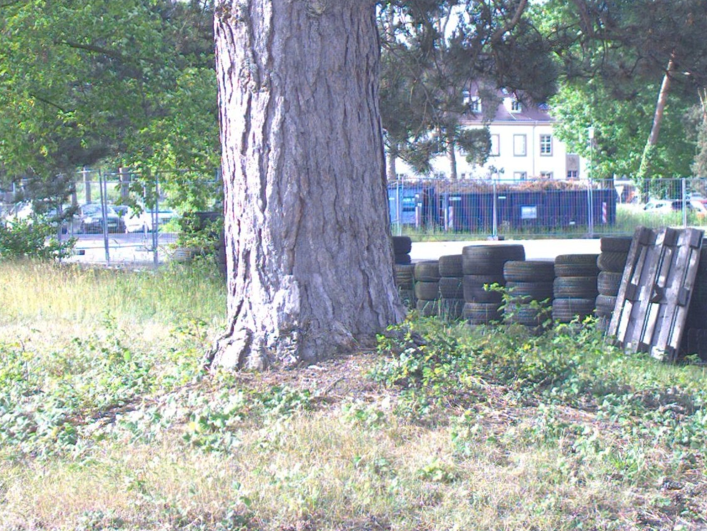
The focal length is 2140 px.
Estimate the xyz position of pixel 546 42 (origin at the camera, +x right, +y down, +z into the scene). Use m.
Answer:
(1.66, -1.90, 18.43)

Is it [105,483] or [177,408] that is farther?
[177,408]

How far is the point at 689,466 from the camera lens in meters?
9.47

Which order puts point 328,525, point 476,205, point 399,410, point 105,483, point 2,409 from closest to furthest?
1. point 328,525
2. point 105,483
3. point 399,410
4. point 2,409
5. point 476,205

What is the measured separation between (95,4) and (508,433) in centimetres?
1716

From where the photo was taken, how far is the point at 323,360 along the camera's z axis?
1140 centimetres

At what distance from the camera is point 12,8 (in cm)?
2238

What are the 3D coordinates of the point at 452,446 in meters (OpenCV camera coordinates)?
(0.45, 0.81, 9.71)

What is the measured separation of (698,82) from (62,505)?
10848 mm

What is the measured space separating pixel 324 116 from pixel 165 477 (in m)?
3.05

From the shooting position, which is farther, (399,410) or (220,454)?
(399,410)

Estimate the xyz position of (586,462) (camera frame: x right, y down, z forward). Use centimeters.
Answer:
(103, 87, 955)

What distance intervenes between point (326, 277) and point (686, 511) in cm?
326

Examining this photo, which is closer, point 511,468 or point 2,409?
point 511,468

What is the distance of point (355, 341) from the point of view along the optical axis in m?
11.5

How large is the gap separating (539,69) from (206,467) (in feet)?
32.8

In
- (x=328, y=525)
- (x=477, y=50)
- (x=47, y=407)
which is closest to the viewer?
(x=328, y=525)

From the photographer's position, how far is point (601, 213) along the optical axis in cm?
7402

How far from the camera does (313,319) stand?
11.5 meters

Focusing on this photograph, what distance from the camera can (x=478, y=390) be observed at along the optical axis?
10.9m

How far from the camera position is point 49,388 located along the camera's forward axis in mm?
13634

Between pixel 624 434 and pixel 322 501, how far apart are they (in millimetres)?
2160

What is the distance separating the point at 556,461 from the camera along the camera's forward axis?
9.55 meters
